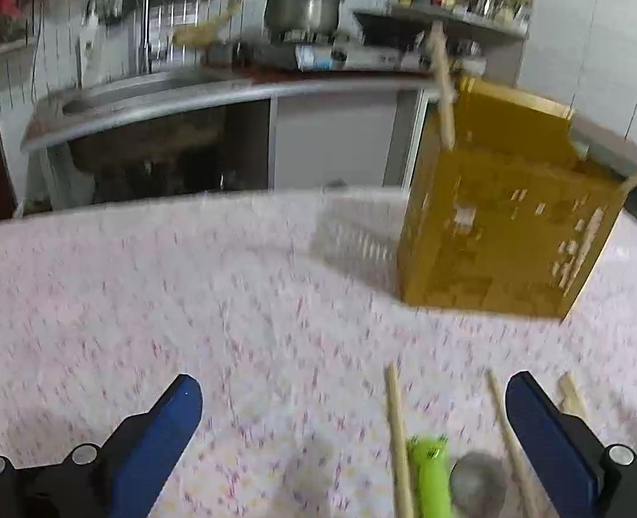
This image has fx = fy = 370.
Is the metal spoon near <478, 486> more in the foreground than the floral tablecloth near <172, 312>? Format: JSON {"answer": true}
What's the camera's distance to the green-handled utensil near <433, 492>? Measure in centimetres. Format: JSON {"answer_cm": 15.8}
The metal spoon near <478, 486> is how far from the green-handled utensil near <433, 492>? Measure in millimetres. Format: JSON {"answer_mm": 28}
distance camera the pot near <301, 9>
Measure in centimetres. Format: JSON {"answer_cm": 94.4}
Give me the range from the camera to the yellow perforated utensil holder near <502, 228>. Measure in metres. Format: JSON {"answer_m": 0.229}
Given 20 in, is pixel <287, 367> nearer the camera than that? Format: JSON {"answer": true}
